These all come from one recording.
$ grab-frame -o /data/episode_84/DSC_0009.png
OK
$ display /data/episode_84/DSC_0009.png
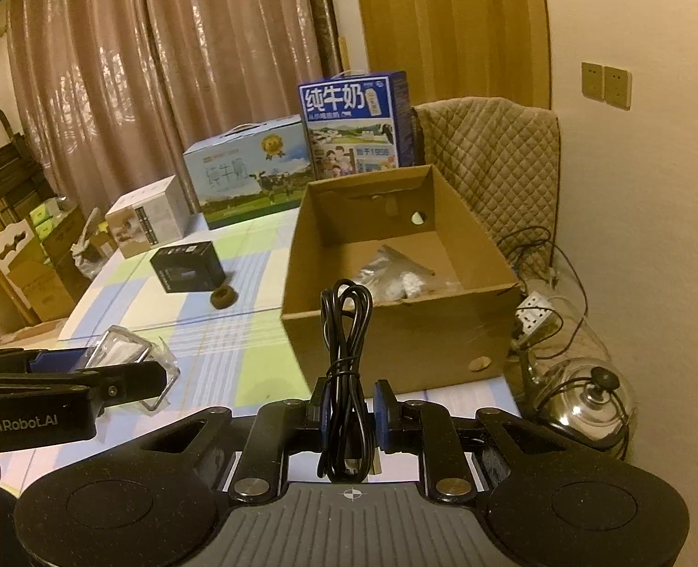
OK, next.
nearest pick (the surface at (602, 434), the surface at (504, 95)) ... The surface at (602, 434)
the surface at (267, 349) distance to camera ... 45.3 cm
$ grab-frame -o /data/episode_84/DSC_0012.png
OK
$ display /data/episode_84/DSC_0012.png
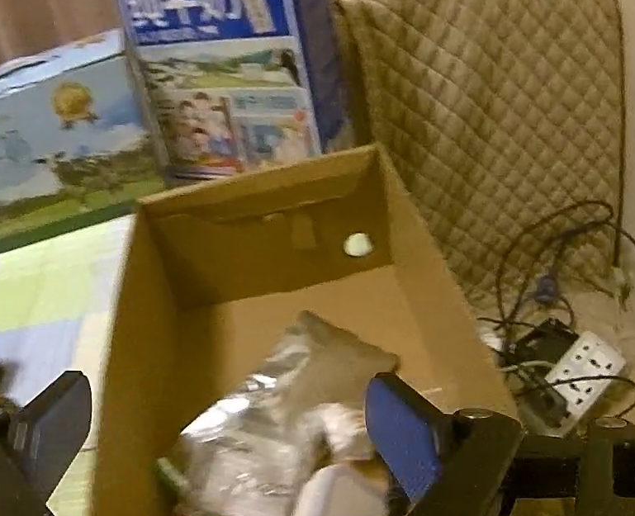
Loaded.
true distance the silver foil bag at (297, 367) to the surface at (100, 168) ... 40.3 cm
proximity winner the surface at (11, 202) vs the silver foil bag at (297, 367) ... The silver foil bag at (297, 367)
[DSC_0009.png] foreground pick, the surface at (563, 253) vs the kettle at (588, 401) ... The kettle at (588, 401)
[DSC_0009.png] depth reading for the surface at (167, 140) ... 145.5 cm
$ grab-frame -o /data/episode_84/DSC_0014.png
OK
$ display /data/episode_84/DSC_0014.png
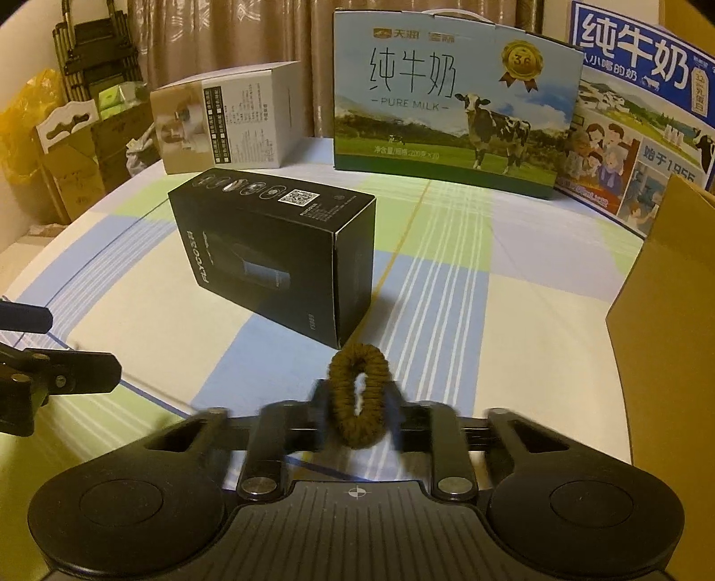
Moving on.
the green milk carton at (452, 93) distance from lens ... 29.5 cm
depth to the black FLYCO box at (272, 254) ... 16.6 cm
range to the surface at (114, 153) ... 77.4 cm
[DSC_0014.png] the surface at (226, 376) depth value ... 18.1 cm
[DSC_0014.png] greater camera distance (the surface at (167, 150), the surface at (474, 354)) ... The surface at (167, 150)
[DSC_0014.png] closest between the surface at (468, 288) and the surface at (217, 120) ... The surface at (468, 288)
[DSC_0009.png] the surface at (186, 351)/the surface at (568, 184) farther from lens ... The surface at (568, 184)
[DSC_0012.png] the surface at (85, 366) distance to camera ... 54.7 cm
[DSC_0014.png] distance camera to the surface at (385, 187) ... 35.2 cm
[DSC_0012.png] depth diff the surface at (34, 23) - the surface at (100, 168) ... 74.8 cm
